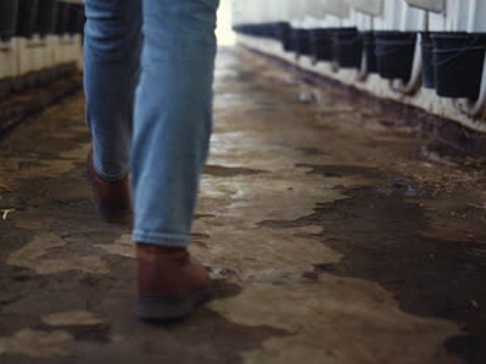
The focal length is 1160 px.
The longest measurement of the jeans cuff at <161, 239> is around 0.12 metres.
The distance from the jeans cuff at <161, 239> to the shoe sole at <171, 305> is 0.15 metres.
